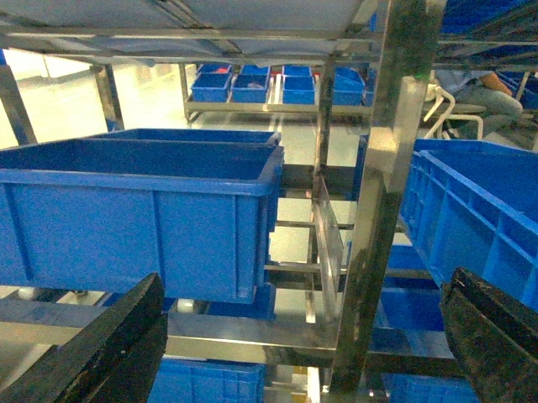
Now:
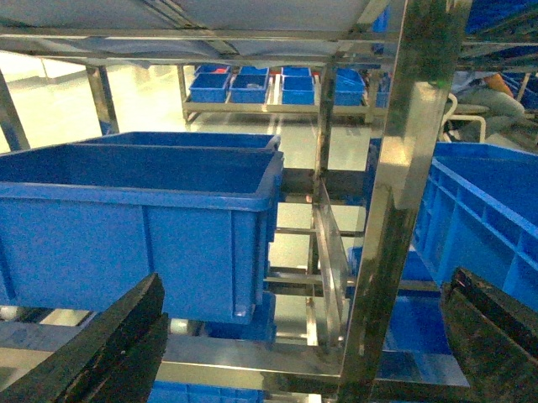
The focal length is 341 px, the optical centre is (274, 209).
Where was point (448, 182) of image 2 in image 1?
[438, 173]
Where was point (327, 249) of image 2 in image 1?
[325, 241]
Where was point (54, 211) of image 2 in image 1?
[70, 197]
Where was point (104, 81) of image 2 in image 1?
[111, 80]
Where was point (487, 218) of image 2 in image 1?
[472, 204]
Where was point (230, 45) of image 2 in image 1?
[233, 44]
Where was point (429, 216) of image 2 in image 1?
[422, 206]
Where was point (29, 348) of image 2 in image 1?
[47, 324]
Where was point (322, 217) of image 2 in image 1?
[321, 211]
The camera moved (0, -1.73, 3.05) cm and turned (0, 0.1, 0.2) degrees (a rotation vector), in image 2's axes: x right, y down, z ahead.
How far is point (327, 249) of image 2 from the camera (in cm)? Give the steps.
In image 1: (325, 241)
Lens distortion: small
With the camera's turn undone = (325, 241) rotated by (0, -0.1, -0.2) degrees = (325, 241)
Parallax in y = 241 − 249 = -8 px, too small to triangulate
Depth ≈ 66.9 cm
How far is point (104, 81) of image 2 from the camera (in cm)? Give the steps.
In image 1: (111, 80)
Lens distortion: small
With the camera's turn undone = (111, 80) rotated by (0, -0.1, -0.2) degrees = (110, 80)
Parallax in x = 110 − 104 = 6 px, too small to triangulate
Depth ≈ 97.8 cm
